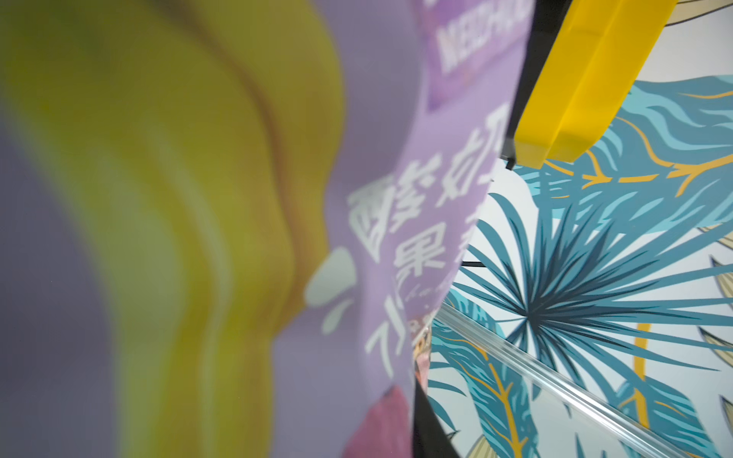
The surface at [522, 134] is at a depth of 188 millimeters.
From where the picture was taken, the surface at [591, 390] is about 550 millimeters away.
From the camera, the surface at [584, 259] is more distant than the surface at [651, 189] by 84 millimeters.
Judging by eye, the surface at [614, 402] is 530 millimeters from the camera.
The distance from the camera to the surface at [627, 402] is 516 millimeters.
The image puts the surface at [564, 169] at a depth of 445 millimeters.
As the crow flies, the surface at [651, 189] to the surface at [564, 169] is 112 millimeters.
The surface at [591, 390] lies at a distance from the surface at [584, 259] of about 293 millimeters.
